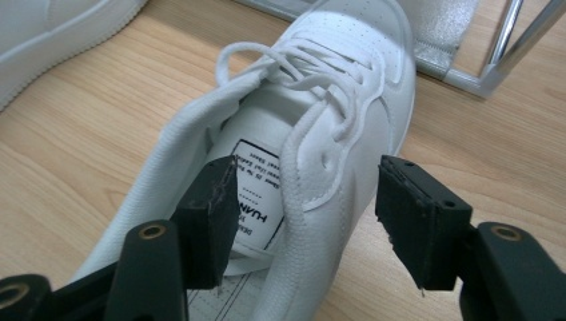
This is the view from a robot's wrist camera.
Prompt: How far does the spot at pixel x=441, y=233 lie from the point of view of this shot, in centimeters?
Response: 6.9 centimeters

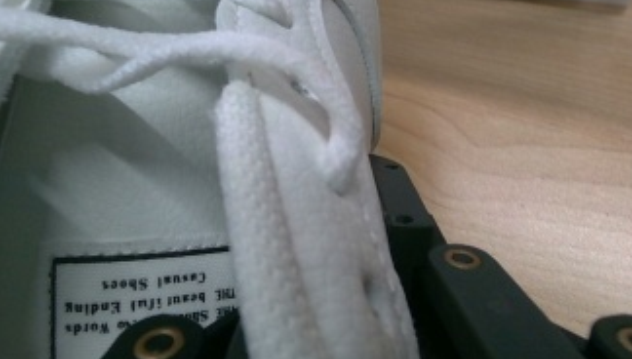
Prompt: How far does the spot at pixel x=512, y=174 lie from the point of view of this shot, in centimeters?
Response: 16.7 centimeters

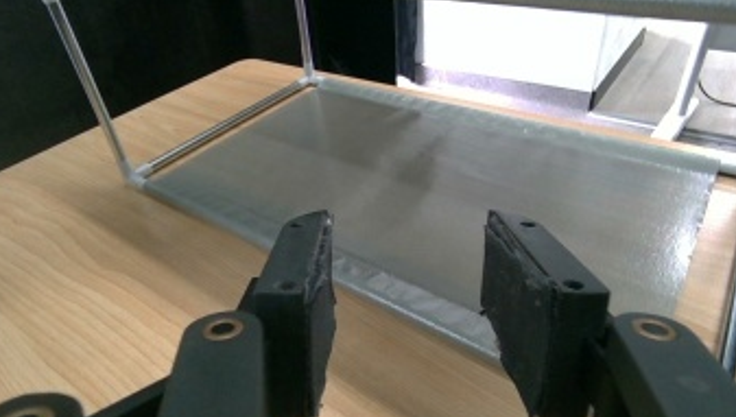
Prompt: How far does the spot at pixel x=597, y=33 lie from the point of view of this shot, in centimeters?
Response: 166.5 centimeters

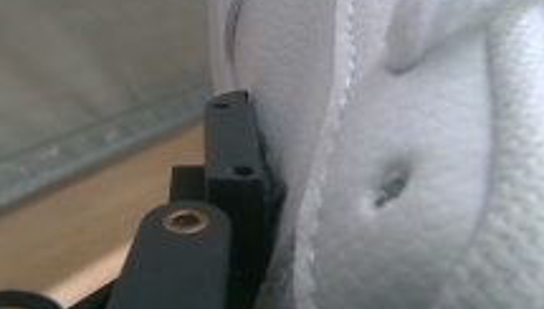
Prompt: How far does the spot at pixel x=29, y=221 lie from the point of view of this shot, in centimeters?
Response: 30.3 centimeters

